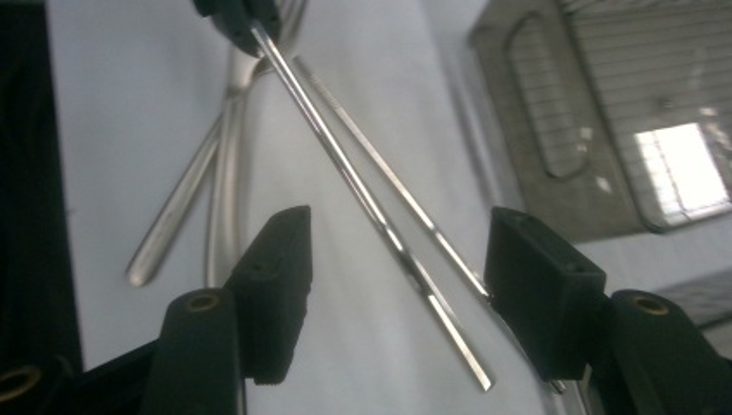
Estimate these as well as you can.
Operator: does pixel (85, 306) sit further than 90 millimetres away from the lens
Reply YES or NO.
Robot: YES
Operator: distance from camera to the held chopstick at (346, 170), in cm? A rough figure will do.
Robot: About 21 centimetres
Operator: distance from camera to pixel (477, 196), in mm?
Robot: About 223 millimetres
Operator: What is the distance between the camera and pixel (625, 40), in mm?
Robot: About 264 millimetres
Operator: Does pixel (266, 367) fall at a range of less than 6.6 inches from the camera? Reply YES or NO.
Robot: YES
